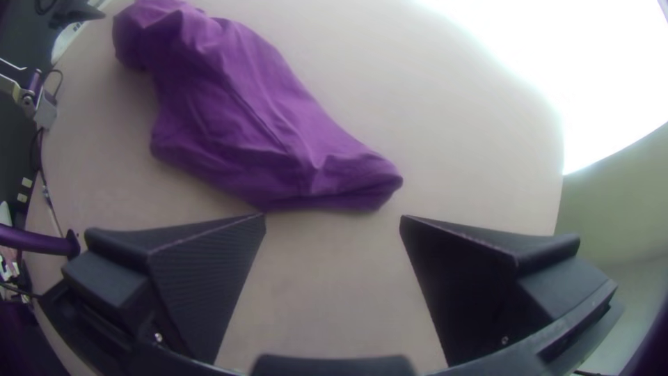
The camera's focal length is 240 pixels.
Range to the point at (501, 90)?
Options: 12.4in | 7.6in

12.4in

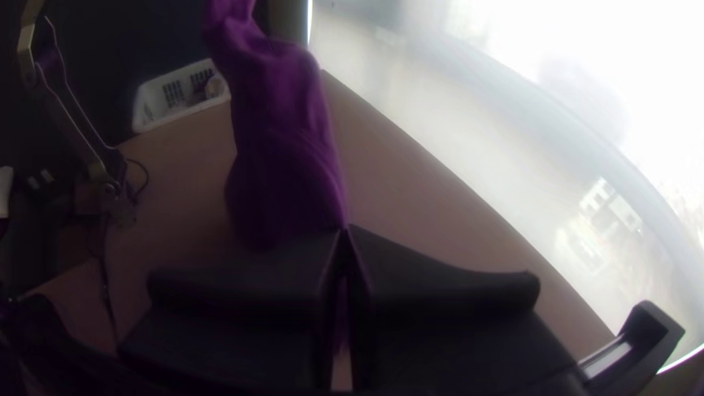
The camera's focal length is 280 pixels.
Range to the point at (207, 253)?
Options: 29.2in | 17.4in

17.4in

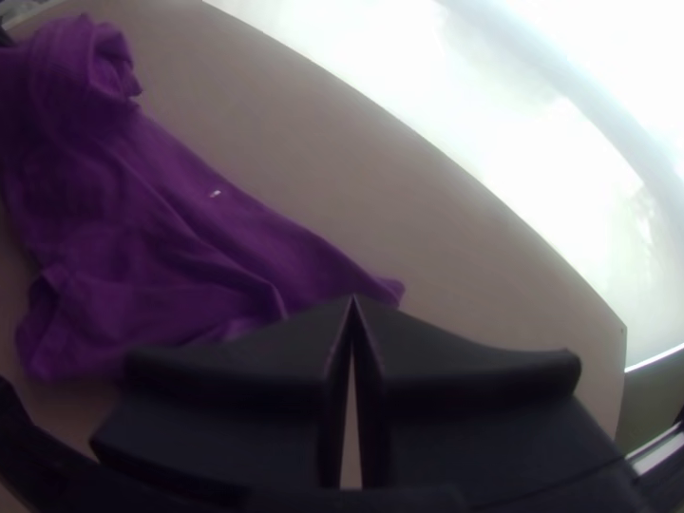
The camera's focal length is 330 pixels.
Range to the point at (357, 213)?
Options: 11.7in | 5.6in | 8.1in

11.7in

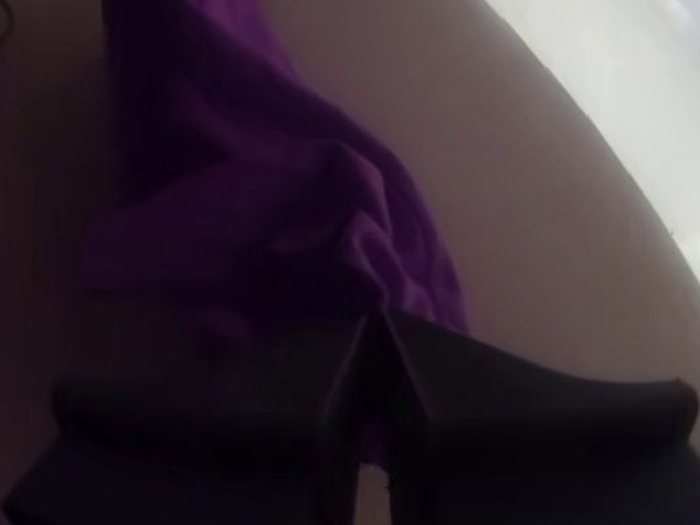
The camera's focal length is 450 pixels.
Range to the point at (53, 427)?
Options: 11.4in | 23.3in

11.4in

